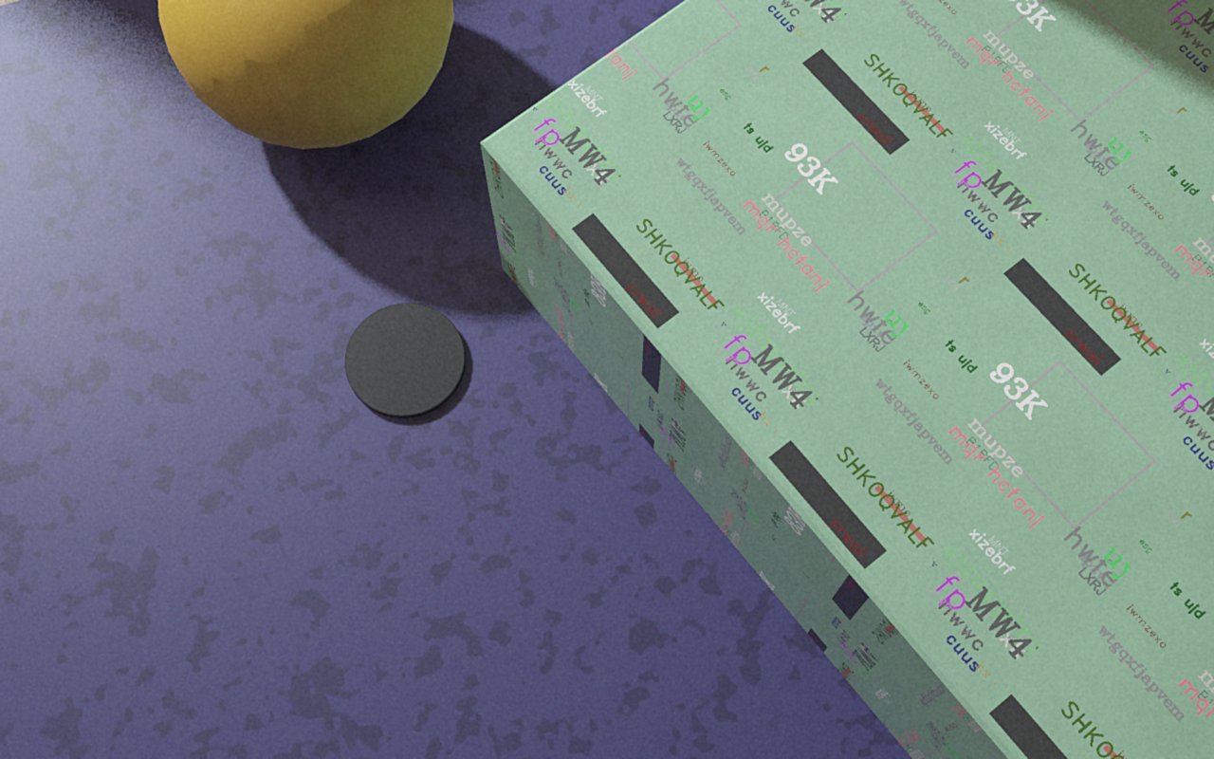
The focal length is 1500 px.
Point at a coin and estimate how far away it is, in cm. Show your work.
Location: (405, 360)
Opposite edges: (345, 360), (465, 360)
Span in pixels = 465 - 345 = 120 px
Real span ≈ 2.5 cm
Distance = focal length × real span / span in pixels = 1500 × 2.5 / 120 = 31.2 cm
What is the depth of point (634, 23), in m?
0.342
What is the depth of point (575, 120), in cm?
26.8
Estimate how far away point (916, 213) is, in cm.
26.2
